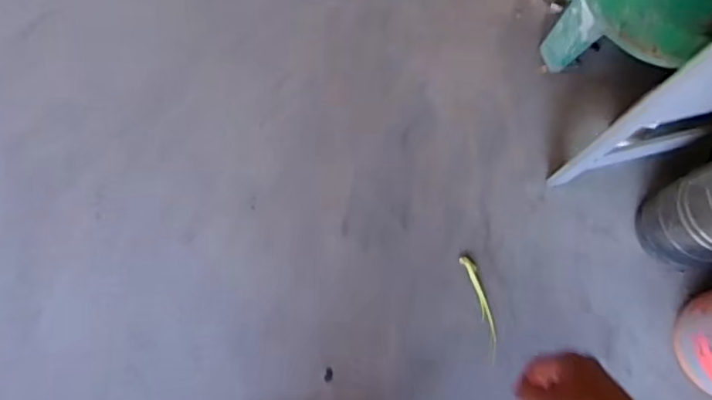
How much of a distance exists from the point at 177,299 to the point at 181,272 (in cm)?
6.5

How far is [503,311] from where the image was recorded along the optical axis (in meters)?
1.473

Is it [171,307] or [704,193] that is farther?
[171,307]

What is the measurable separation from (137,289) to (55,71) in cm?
69.5

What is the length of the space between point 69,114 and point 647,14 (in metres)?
1.479

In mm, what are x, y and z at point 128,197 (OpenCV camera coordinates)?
(-577, -7, 1516)

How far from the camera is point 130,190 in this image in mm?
1524

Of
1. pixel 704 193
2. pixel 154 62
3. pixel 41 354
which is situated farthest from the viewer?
pixel 154 62

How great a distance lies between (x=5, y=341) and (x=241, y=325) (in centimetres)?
55.3

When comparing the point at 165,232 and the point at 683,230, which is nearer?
the point at 683,230

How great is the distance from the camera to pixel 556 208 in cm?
157.7

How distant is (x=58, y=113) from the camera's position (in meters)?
1.635

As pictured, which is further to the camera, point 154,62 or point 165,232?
point 154,62

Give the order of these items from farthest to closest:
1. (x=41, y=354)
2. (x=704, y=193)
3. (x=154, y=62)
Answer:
1. (x=154, y=62)
2. (x=41, y=354)
3. (x=704, y=193)

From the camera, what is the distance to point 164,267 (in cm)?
148.8

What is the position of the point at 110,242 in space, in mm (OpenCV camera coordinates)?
(-609, 106, 1483)

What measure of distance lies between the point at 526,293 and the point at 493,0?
854 mm

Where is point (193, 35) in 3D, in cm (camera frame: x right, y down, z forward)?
(-49.9, -50.4, 183.3)

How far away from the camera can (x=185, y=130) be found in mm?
1634

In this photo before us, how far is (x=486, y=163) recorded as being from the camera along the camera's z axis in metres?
1.614

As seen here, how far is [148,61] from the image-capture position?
1776 mm

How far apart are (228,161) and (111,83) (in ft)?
1.491

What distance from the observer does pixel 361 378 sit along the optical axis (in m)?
1.440
